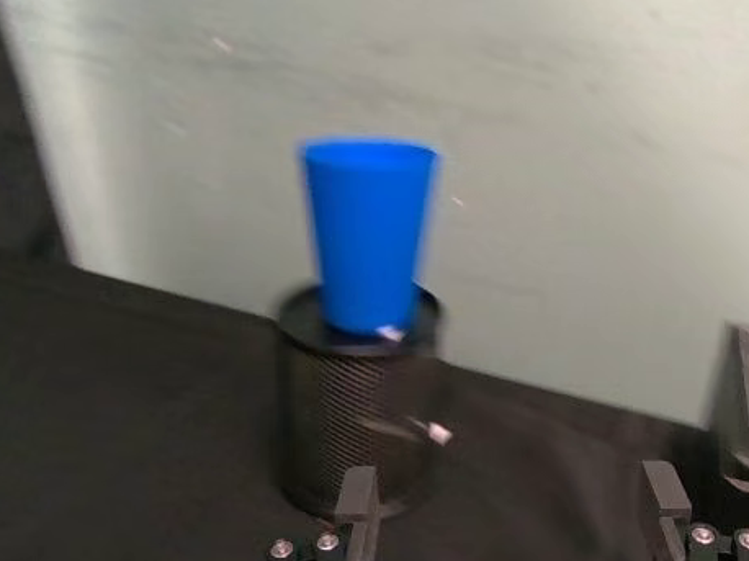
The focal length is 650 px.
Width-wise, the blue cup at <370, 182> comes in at 4.7 centimeters.
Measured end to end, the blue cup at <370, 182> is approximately 9.6 centimeters.
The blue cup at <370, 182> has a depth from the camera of 26.4 centimeters.
